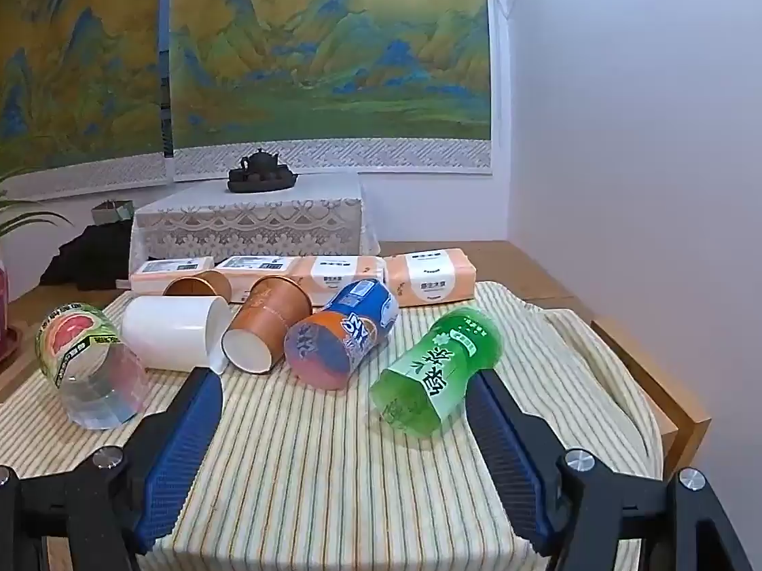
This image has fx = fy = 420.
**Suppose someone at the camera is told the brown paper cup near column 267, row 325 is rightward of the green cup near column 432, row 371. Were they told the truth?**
no

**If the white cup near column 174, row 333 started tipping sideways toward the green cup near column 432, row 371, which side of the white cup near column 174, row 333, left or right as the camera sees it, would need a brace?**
right

